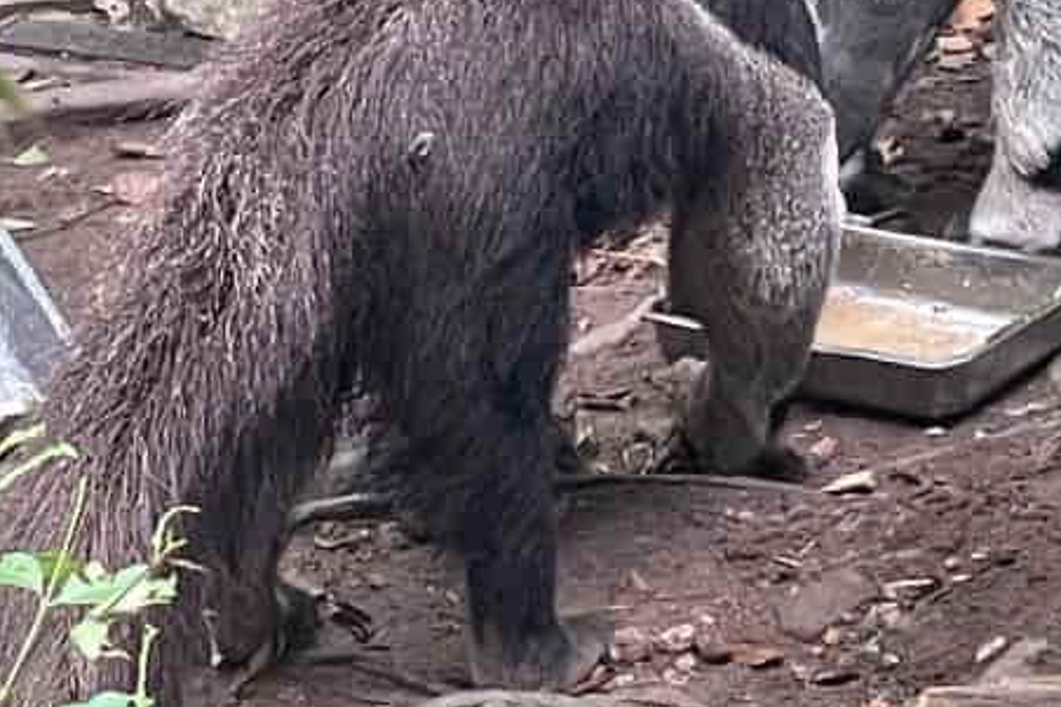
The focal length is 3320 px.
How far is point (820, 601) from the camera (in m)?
5.227
